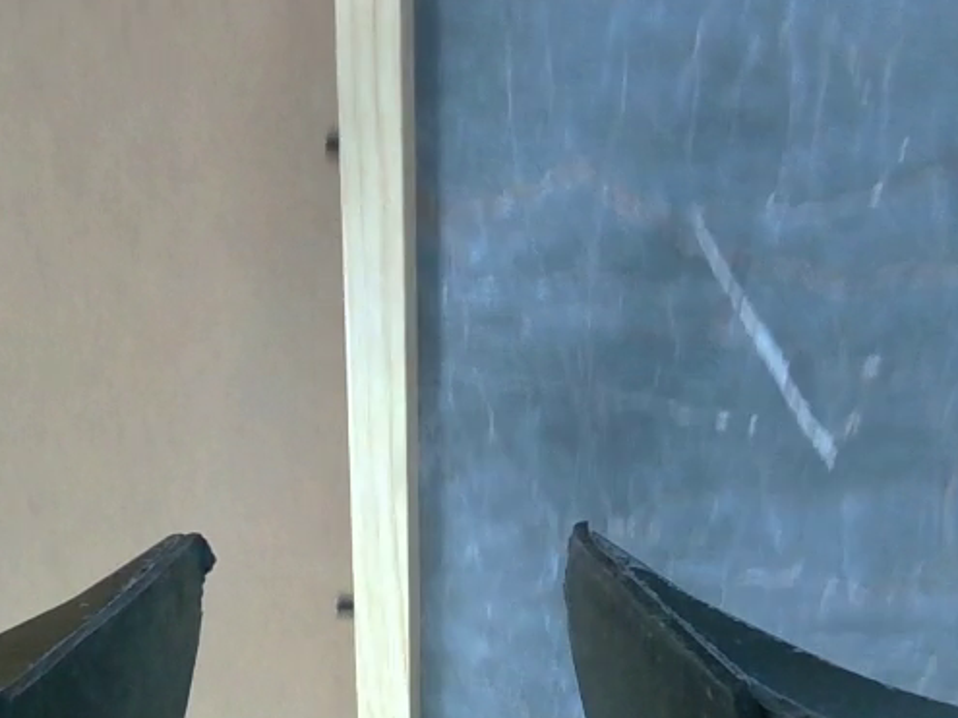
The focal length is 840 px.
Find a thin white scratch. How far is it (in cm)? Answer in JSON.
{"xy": [755, 328], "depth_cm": 19.9}
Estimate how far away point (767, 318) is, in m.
0.20
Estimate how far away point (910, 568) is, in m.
0.21
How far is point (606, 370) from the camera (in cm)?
20.9
